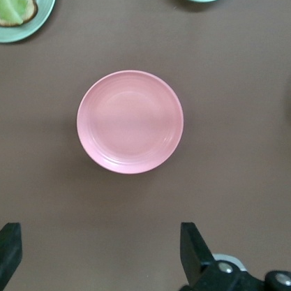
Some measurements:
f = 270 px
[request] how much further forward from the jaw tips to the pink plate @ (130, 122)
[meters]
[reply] About 0.366 m.
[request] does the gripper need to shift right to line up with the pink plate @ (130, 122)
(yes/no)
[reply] Yes.
